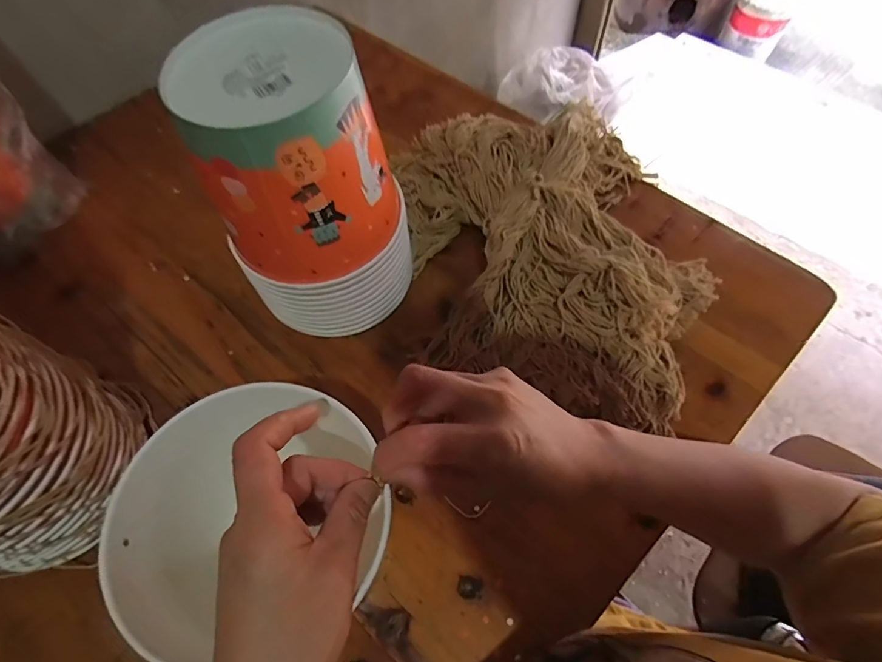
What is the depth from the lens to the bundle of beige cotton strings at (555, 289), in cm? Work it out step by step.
Opposite edges: (580, 101), (580, 417)
Actual span across the line of sight ~ 32.0 cm
Span in pixels = 417 - 101 = 316 px
Focal length ~ 450 px
Distance from the camera = focal length * actual span / span in pixels = 450 * 32.0 / 316 = 45.6 cm
